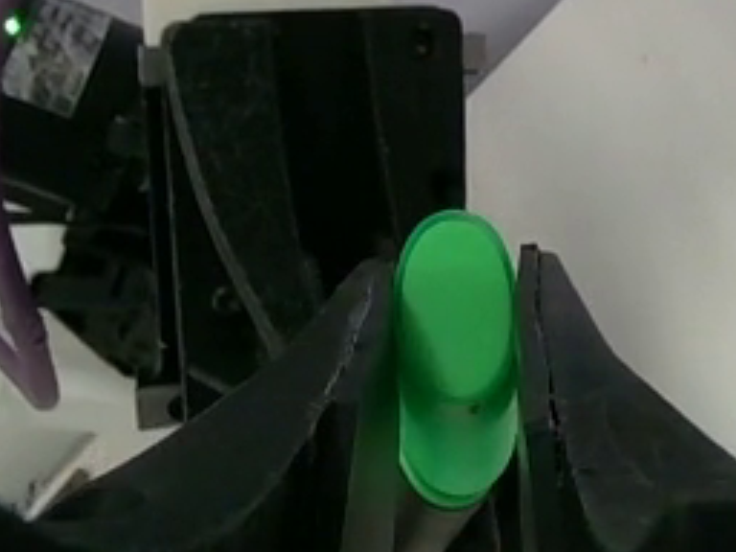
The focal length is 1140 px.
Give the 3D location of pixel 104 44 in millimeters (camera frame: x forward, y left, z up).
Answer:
(318, 72, 64)

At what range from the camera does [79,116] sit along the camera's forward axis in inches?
12.31

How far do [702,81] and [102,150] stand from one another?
1.125 ft

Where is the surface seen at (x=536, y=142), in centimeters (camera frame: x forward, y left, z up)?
(64.8, -9.7, 7.7)

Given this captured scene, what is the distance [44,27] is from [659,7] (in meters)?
0.394

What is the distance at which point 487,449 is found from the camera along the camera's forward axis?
13.6 centimetres

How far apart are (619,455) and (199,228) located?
178 millimetres

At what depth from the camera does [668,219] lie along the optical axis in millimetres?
535

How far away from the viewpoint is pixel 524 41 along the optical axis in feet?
2.294

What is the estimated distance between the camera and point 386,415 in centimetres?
10.8

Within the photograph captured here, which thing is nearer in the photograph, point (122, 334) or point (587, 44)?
point (122, 334)

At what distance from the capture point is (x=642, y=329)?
52.2 cm

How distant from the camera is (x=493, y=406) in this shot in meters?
0.131

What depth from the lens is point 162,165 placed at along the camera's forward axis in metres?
0.263

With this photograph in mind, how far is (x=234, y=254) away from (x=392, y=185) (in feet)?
0.118

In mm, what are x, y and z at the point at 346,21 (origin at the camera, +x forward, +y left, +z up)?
(245, 5, 55)

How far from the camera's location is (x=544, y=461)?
3.35 inches
